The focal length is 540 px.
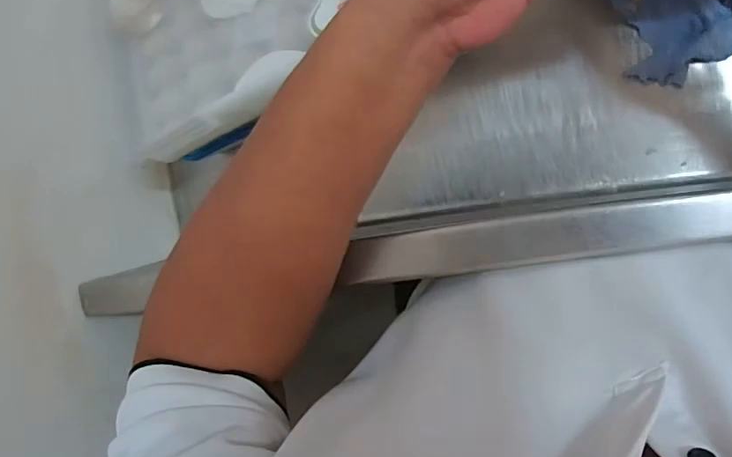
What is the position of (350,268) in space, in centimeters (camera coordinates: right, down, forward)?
(-1.0, 2.5, 33.9)

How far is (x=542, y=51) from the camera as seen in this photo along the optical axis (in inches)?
16.15

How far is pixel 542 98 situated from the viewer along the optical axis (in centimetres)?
41.4

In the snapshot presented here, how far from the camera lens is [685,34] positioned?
14.03 inches

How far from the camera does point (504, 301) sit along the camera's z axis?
10.56 inches

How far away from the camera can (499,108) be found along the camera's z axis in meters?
0.428

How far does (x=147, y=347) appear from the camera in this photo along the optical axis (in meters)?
0.284

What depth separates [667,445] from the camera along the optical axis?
153 millimetres

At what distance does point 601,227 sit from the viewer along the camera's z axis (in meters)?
0.266

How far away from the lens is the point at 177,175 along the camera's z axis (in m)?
0.553
